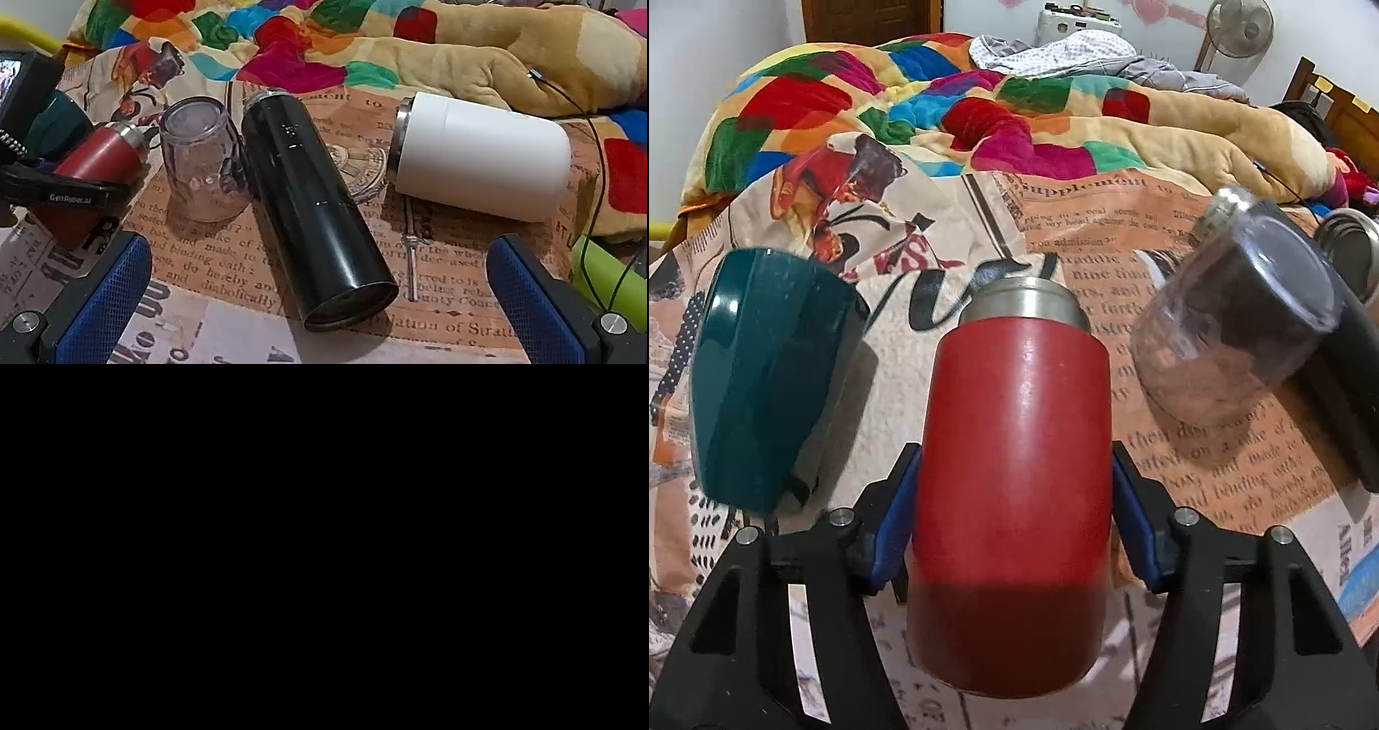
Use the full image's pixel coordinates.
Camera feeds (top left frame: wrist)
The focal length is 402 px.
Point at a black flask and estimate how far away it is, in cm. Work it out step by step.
Position in the image: (317, 209)
Edge pixels: (272, 227), (348, 189)
Span in the image = √((348 - 272)² + (227 - 189)²) = 85 px
Actual span ≈ 5.7 cm
Depth = focal length · actual span / span in the image = 402 · 5.7 / 85 = 27.0 cm
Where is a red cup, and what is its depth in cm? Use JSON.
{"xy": [100, 149], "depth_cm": 31.5}
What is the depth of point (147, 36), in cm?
66.9
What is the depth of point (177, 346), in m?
0.23
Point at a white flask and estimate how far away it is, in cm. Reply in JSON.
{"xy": [483, 158], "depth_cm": 26.6}
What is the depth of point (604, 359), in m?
0.06
